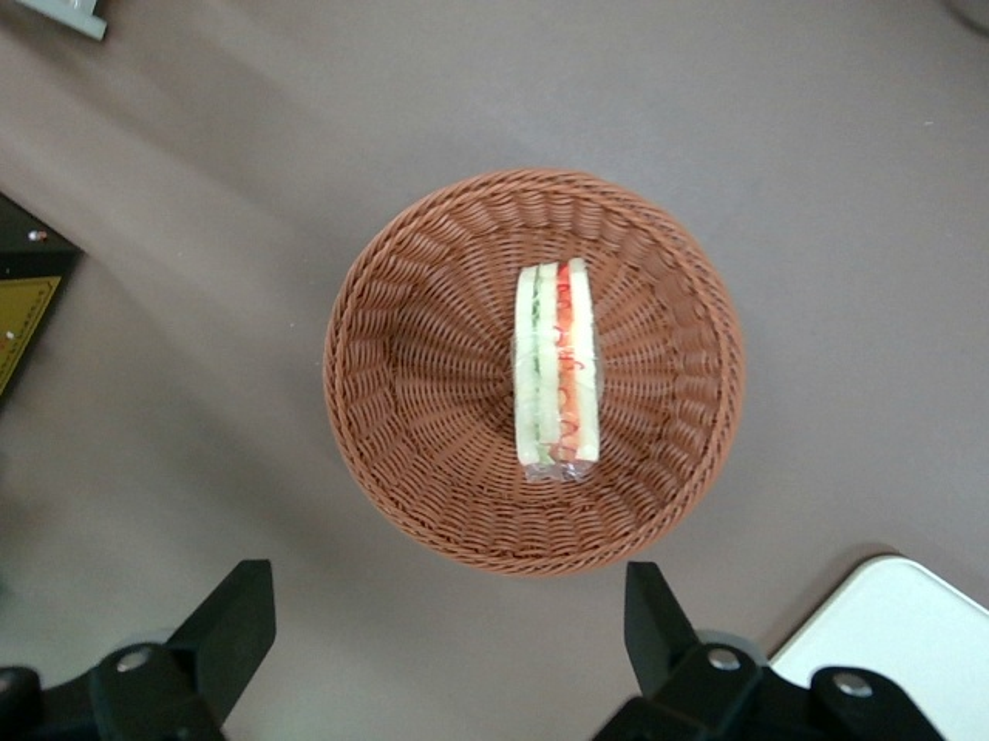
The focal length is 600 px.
Input: If someone wrote a plus sign in front of their answer for the length of the basket at column 402, row 402 minus the length of the sandwich at column 557, row 371, did they err?
Output: no
Input: Would swinging the camera right bring the tray at column 912, row 633 closer to the middle of the image?
Output: yes
Input: If you were aiming the camera, would you swing it right or left to put the tray at column 912, row 633 dead centre?
Output: right
Input: Would making a life-size cutout of the sandwich at column 557, row 371 as large as the basket at column 402, row 402 really is require scaling it down?
Output: no
